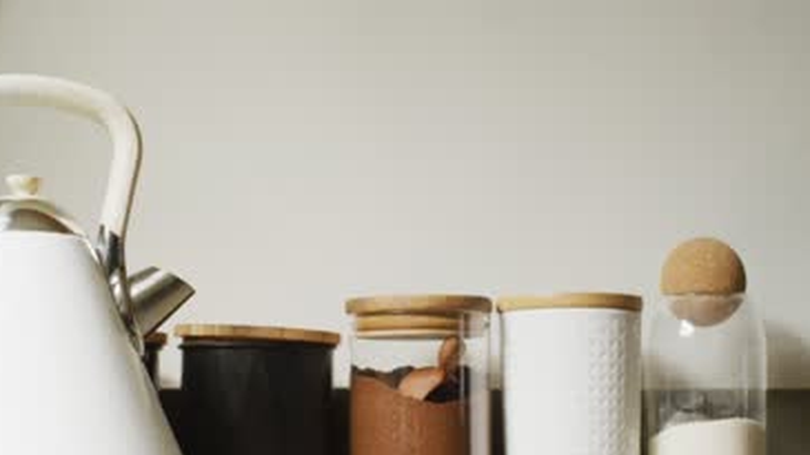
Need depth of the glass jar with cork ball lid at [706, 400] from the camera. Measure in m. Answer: 1.58
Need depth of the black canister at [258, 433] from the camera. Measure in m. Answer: 1.53
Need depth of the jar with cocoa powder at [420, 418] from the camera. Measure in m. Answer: 1.52
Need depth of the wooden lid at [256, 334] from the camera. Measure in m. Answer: 1.53
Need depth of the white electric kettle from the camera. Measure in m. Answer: 1.38
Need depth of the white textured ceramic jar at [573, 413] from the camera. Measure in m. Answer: 1.52
